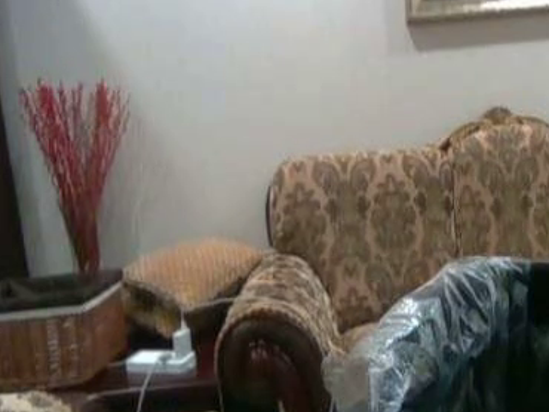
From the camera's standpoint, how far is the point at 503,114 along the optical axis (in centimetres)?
198.2

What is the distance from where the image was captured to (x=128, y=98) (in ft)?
7.248

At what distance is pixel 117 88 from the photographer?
7.256 ft

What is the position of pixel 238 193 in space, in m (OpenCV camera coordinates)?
(-0.149, -0.041, 2.190)

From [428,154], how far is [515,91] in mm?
552

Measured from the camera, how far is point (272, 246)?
1982mm

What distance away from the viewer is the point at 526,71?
6.717 feet

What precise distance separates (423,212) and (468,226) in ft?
0.598

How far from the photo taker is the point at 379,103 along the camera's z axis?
211.8 cm

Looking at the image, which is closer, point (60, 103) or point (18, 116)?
point (60, 103)

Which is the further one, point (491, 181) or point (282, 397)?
point (491, 181)

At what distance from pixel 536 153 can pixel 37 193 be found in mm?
2110

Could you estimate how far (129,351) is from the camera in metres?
1.657

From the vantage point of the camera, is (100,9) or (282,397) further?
(100,9)

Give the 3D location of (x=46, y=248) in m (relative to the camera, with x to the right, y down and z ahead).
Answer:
(-0.983, 0.146, 2.289)

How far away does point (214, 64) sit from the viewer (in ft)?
7.118

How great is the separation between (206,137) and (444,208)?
1.041m

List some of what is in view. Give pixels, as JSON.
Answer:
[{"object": "translucent liner bag", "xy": [426, 329]}]
